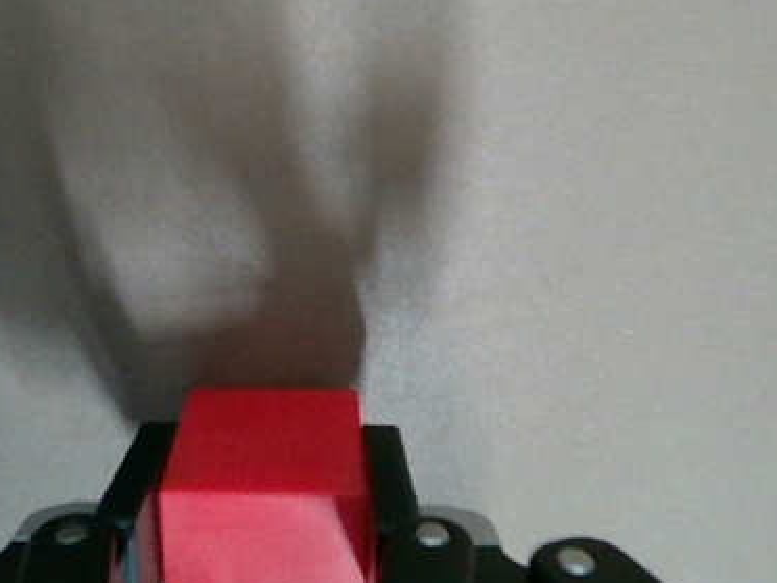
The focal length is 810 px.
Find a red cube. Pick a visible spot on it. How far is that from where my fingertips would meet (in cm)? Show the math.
Where the fingertips would meet: at (271, 509), depth ≈ 16.4 cm
Red cube: at (264, 519), depth ≈ 12.9 cm
Forward = object depth - fingertip depth = 12.9 - 16.4 = -3.5 cm
Right of the fingertips ≈ 0.1 cm
Down from the fingertips ≈ -1.2 cm
Straight-line distance = √(forward² + right² + down²) = √((-3.5)² + 0.1² + (-1.2)²) = 3.7 cm
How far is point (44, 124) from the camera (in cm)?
14.4
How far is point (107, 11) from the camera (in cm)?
13.7
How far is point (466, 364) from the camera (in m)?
0.18
